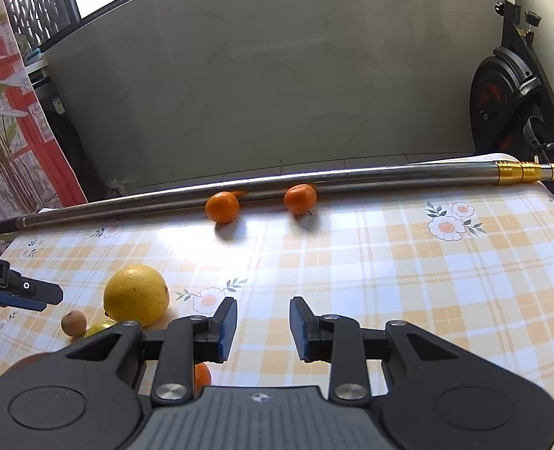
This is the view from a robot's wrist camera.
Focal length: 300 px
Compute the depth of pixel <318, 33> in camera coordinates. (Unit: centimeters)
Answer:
101.3 centimeters
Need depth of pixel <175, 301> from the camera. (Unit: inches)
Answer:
10.4 inches
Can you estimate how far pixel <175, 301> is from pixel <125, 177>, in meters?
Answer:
1.515 meters
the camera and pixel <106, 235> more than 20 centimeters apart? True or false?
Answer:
true
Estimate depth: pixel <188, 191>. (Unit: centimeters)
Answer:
37.3 centimeters
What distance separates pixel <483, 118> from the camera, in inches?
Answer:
35.0 inches
